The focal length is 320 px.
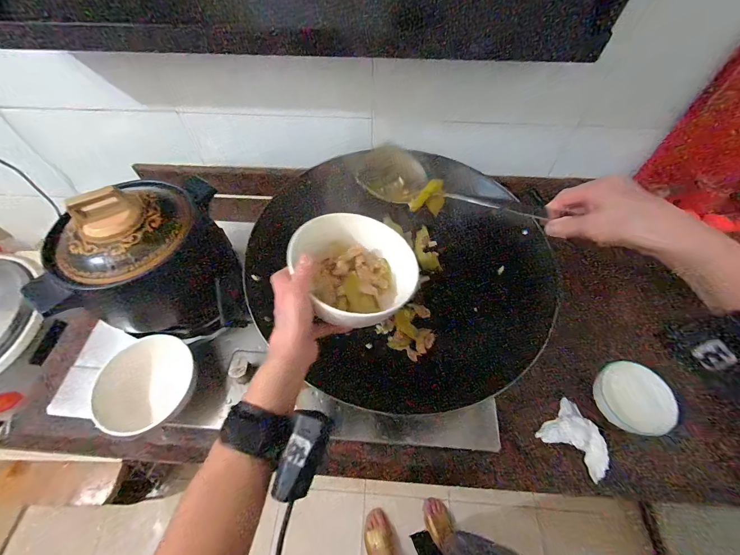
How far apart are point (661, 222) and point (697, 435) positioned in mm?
357

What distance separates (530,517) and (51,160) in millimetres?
1815

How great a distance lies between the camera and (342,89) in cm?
62.9

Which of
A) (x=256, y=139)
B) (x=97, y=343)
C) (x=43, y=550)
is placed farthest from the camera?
(x=43, y=550)

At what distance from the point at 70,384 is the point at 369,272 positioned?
59.3cm

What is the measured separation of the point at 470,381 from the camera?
55.4 cm

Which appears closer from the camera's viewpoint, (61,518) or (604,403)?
(604,403)

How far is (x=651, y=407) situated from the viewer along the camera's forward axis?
52.7cm

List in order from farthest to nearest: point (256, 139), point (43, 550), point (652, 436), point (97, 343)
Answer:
point (43, 550)
point (256, 139)
point (97, 343)
point (652, 436)

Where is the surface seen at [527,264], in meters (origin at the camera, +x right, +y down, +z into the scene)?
(0.269, -0.022, 0.536)

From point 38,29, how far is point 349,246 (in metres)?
0.616

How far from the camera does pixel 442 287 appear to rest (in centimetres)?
60.3

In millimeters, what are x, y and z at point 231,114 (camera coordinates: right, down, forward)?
(-309, -362, 701)

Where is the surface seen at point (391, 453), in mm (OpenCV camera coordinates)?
(35, 290, 519)

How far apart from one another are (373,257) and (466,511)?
122.2 centimetres

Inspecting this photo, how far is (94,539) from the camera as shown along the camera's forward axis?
44.50 inches

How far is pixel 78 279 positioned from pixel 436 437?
1.901 feet

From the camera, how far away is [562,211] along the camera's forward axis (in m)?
0.344

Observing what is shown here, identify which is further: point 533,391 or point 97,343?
point 97,343

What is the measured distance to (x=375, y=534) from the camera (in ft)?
3.661

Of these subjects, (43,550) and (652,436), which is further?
(43,550)

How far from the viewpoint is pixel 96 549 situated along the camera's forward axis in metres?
1.130

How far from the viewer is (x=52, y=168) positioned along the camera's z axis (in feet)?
2.699
